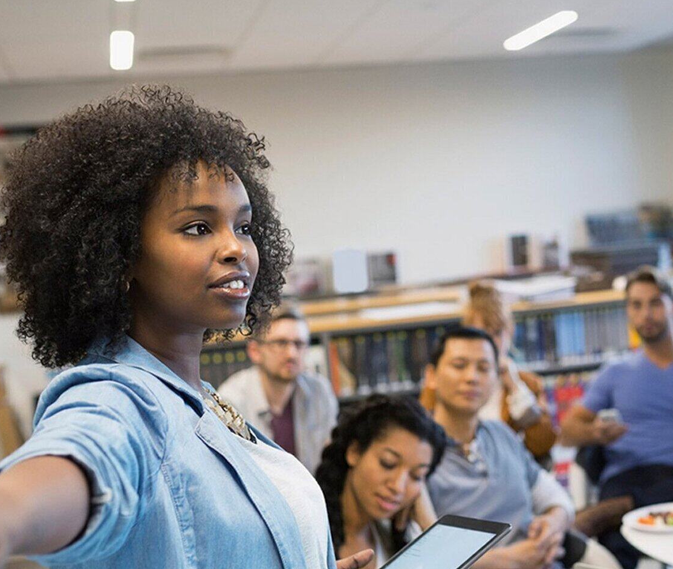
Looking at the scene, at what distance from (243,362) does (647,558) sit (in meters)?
2.22

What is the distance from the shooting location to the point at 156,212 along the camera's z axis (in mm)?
1014

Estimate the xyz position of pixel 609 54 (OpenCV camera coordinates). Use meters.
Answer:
(2.24, -1.88, 7.63)

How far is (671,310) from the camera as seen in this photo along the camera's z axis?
12.6 feet

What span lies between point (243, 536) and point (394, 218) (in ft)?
21.1

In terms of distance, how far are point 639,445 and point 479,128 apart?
408 centimetres

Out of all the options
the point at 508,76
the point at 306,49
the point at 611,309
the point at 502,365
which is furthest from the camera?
the point at 508,76

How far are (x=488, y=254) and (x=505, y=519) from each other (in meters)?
4.76

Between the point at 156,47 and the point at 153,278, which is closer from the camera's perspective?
the point at 153,278

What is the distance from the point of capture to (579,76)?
7.59 meters

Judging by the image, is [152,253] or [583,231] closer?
[152,253]

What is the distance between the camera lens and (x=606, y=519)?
3.40 metres

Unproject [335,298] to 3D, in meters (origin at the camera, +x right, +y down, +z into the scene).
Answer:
(-0.01, 0.11, 6.97)

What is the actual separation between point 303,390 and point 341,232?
354 centimetres

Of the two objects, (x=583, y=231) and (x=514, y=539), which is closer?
(x=514, y=539)

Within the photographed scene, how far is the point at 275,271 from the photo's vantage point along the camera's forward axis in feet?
4.56

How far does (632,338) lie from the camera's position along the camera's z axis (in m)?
5.11

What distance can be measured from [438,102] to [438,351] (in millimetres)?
4519

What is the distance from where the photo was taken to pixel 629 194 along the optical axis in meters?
7.72

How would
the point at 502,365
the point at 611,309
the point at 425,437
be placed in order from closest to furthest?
the point at 425,437
the point at 502,365
the point at 611,309

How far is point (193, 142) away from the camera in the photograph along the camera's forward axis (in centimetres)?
107

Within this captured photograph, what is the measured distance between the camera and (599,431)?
3699 mm

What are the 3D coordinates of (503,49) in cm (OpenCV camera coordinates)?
(123, -173, 686)
